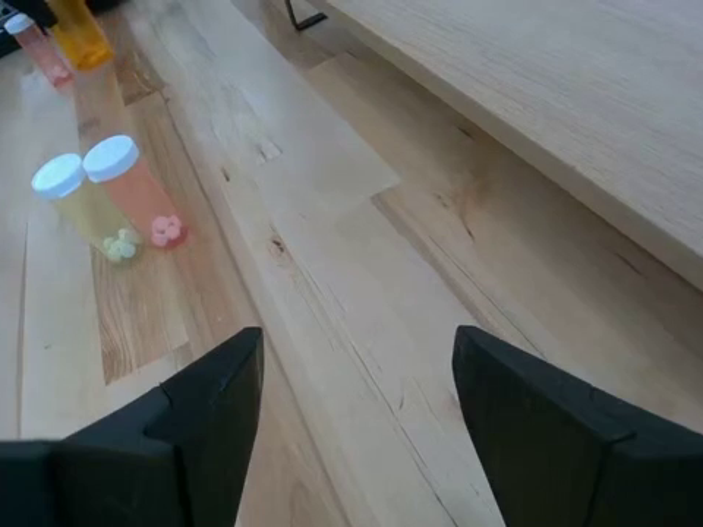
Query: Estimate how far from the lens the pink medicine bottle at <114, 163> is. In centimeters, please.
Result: 22.3
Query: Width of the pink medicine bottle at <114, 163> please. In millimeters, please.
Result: 23
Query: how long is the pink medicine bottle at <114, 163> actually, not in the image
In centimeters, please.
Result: 6.4
